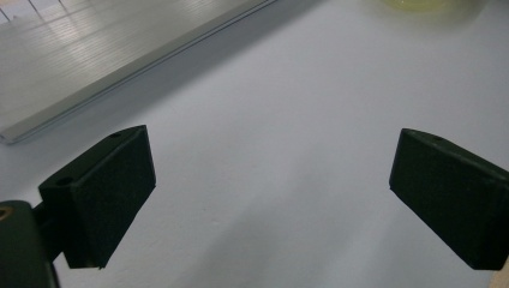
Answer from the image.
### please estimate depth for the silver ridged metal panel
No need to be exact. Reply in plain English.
Around 219 millimetres.

